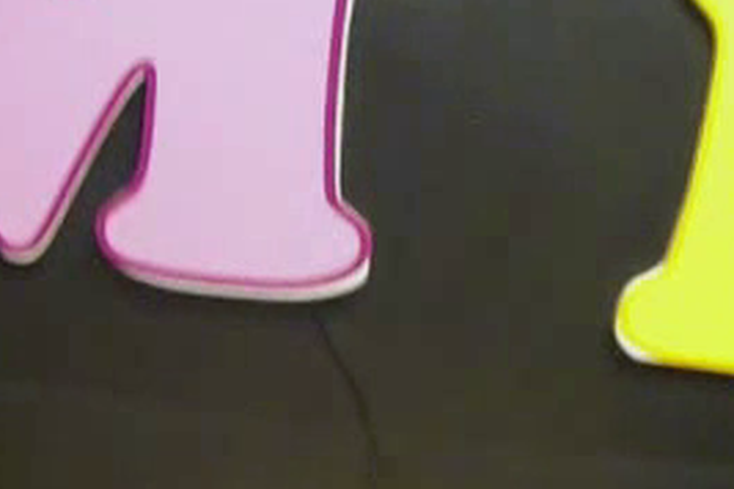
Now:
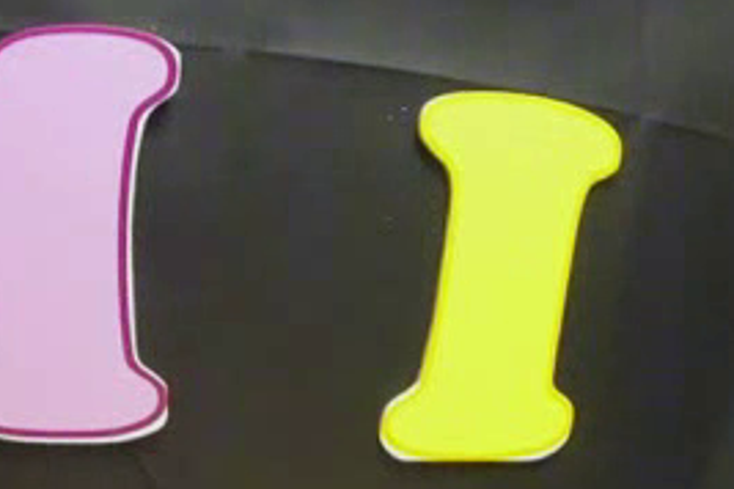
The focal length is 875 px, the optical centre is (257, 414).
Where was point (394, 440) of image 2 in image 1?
[628, 331]
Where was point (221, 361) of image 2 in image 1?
[433, 216]
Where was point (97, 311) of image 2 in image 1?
[296, 133]
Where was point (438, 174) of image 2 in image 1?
[701, 27]
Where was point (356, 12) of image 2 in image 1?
out of view
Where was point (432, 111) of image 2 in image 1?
out of view
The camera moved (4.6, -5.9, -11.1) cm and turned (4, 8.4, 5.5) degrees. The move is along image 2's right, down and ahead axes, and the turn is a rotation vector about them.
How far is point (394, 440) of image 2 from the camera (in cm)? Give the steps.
Same point in image 1: (628, 331)
Lens distortion: too large to triangulate
Depth ~ 64.6 cm
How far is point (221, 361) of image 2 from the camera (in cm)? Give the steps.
Same point in image 1: (433, 216)
Lens distortion: too large to triangulate
Depth ~ 60.2 cm
